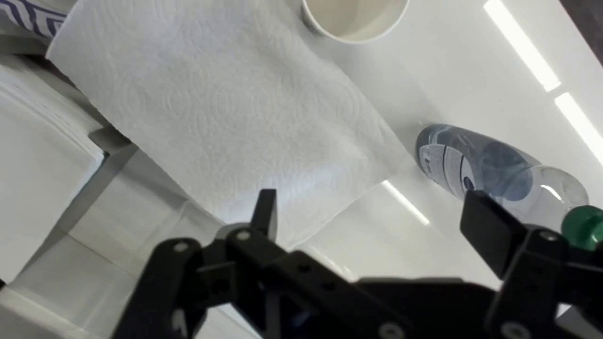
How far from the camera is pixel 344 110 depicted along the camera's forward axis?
1.034 ft

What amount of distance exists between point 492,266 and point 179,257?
116 mm

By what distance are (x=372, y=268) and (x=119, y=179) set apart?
344mm

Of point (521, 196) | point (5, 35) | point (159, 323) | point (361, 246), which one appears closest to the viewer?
point (159, 323)

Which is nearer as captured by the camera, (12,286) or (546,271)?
(546,271)

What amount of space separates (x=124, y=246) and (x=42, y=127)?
20.8cm

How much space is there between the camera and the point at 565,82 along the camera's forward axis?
43.0 centimetres

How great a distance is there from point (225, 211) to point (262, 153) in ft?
0.222

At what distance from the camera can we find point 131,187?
410 millimetres

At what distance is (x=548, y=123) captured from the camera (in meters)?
0.443

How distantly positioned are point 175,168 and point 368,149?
0.587 ft

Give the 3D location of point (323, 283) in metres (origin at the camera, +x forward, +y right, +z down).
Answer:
(0.086, 0.005, 0.028)

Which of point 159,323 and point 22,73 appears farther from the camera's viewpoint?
point 22,73

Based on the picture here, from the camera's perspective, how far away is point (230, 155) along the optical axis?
31.3 centimetres

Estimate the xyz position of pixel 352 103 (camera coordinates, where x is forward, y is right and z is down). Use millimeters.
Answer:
(312, 44, -61)

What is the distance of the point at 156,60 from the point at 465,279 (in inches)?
19.03

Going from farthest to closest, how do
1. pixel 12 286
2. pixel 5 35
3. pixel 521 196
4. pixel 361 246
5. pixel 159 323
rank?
pixel 361 246
pixel 12 286
pixel 5 35
pixel 521 196
pixel 159 323

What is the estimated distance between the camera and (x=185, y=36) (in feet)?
0.933

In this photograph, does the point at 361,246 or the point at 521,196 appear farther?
the point at 361,246

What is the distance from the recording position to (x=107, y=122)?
32.1 cm

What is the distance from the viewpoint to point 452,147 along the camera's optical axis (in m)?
0.353

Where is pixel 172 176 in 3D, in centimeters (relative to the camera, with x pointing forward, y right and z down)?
(31.5, -12.0, 0.5)

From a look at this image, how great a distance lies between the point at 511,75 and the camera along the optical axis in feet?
1.379
